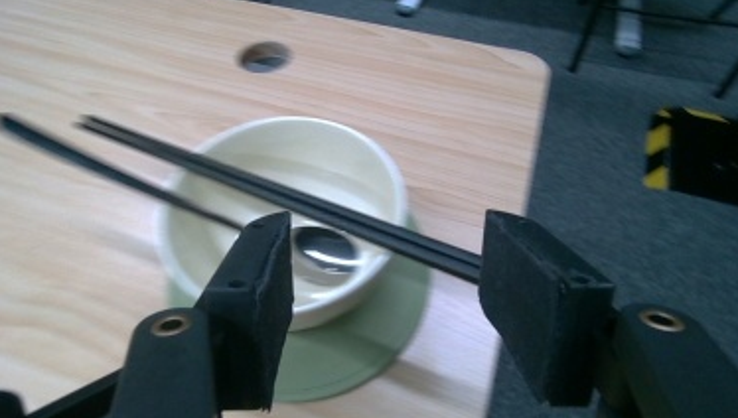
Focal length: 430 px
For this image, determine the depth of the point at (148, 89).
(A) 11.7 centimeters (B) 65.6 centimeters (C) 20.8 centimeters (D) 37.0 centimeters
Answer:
D
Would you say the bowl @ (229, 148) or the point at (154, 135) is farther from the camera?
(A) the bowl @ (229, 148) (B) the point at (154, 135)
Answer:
B
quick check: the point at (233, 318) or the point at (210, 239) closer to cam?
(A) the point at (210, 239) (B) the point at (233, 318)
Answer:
B
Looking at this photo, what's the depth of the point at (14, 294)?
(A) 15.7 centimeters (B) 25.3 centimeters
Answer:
B
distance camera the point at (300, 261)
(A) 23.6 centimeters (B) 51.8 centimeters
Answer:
A
